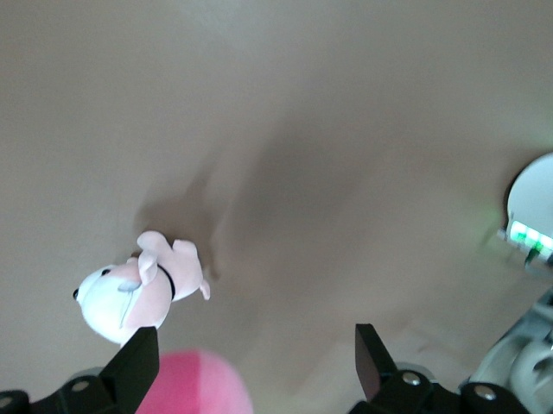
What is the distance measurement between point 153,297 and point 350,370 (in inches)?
19.25

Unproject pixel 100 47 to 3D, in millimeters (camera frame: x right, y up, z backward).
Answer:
(-235, 214, -437)

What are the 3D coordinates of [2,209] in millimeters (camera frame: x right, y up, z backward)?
(-418, -1, -501)

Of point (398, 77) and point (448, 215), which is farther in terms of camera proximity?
point (448, 215)

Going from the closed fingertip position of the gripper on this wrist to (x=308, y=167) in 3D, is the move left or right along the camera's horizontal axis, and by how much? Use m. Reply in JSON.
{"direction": "right", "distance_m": 0.058}

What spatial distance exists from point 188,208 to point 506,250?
0.60 metres

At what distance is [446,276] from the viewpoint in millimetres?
648

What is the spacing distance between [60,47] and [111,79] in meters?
0.07

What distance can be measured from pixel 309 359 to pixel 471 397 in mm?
649

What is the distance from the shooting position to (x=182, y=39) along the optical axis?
0.45 m

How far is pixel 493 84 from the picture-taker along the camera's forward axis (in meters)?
0.52

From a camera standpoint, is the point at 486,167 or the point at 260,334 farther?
the point at 260,334

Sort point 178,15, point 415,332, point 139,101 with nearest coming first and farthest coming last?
1. point 178,15
2. point 139,101
3. point 415,332

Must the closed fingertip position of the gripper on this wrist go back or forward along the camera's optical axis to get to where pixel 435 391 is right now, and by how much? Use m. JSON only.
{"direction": "back", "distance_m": 0.062}

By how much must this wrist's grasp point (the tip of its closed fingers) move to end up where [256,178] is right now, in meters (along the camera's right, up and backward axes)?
(-0.024, 0.106, -0.366)

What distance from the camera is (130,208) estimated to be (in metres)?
0.52

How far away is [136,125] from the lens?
47.9 cm

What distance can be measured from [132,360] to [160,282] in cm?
32.9

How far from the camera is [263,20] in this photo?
447 mm

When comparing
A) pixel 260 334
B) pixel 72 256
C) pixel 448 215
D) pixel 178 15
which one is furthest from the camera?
pixel 260 334

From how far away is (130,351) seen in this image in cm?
12.4

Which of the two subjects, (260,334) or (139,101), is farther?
(260,334)

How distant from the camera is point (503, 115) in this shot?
1.762 feet

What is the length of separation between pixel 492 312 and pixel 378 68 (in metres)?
0.56

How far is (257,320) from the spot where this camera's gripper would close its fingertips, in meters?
0.50

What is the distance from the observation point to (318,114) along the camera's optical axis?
503 mm

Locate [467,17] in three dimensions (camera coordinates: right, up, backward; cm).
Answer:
(27.1, 27.4, -47.5)
